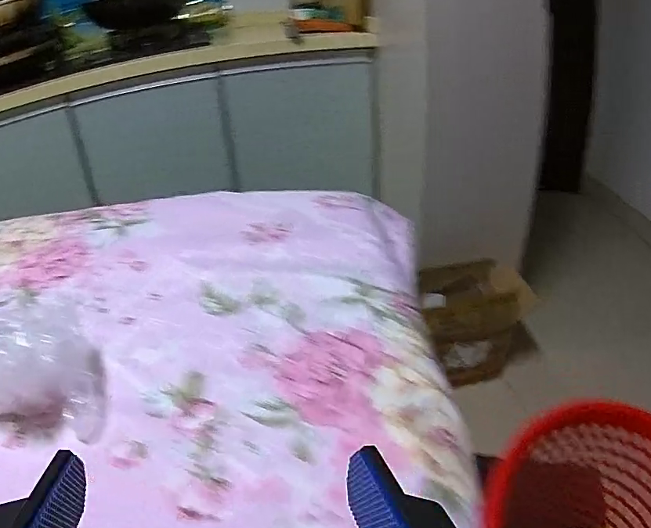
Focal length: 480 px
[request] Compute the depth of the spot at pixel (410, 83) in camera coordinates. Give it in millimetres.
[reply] 984 millimetres.
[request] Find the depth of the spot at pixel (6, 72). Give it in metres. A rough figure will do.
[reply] 1.04 metres.
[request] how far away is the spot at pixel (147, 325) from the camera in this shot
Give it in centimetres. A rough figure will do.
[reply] 34 centimetres.
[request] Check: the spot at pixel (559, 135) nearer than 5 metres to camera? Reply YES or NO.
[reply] YES.
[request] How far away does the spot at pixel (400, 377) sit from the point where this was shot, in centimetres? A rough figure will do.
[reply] 29 centimetres.
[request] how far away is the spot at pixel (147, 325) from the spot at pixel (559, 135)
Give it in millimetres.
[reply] 2258 millimetres.
